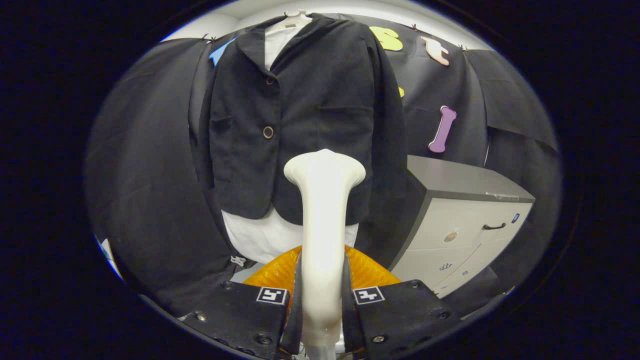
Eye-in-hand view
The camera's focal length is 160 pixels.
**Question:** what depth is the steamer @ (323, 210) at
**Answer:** 13.0 centimeters

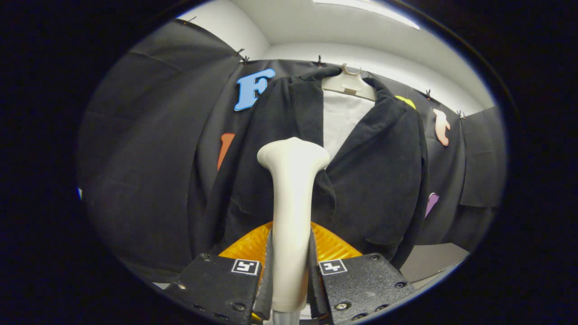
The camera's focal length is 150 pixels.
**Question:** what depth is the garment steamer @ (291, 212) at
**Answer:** 11.8 centimeters

